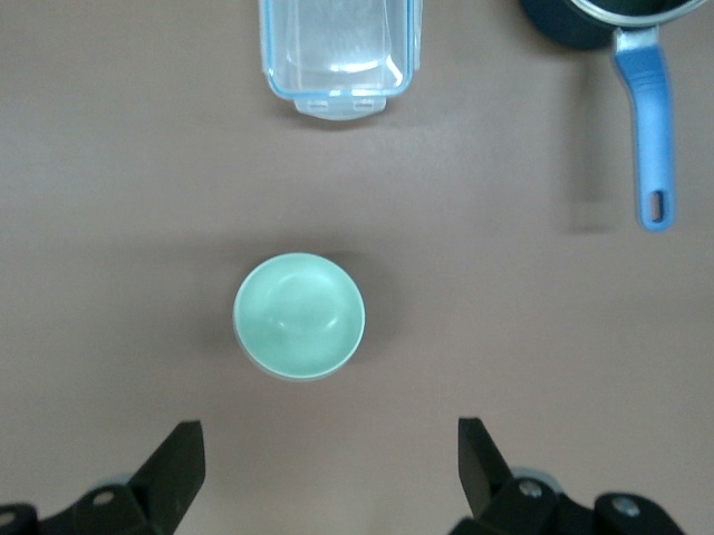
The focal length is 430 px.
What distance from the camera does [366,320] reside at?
0.489 m

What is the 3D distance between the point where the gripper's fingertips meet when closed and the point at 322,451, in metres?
0.392

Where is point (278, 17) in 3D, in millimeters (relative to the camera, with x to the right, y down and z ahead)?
(-73, -226, 384)

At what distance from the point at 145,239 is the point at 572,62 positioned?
0.485m

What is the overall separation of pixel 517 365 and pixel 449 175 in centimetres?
23.0

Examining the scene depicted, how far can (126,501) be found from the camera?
0.338 feet

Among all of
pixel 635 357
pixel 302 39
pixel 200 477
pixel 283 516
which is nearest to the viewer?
pixel 200 477

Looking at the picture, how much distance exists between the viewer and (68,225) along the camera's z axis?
47.0 cm

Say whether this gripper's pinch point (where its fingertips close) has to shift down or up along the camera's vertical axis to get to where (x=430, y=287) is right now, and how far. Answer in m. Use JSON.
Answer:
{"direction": "up", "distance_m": 0.040}

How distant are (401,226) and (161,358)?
315mm

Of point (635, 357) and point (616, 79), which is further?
point (635, 357)

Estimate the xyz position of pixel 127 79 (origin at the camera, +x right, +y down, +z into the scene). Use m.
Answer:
(-0.238, -0.195, 0.439)

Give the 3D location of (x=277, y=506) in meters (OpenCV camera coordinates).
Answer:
(-0.103, 0.296, 0.534)

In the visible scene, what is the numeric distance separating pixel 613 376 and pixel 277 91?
0.478m

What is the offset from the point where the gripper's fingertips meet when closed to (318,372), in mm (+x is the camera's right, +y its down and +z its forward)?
(-34, 52, 301)

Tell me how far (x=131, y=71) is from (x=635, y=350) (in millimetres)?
626

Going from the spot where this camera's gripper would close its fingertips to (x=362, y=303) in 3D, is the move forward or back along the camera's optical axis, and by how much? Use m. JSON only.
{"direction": "forward", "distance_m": 0.294}

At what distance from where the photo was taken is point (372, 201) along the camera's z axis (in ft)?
1.517

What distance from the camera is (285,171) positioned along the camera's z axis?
457mm

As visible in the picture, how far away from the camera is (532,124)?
444 mm

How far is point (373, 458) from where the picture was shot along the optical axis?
52.0 centimetres

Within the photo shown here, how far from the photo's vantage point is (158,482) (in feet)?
0.380

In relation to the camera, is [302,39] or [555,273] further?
[555,273]

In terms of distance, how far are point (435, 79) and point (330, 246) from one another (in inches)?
8.02

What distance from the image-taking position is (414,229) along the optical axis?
1.534 feet

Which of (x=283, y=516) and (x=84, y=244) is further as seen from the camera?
(x=283, y=516)

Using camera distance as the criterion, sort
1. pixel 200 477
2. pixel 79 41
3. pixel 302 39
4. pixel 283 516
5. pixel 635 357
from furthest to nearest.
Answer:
pixel 283 516, pixel 635 357, pixel 79 41, pixel 302 39, pixel 200 477
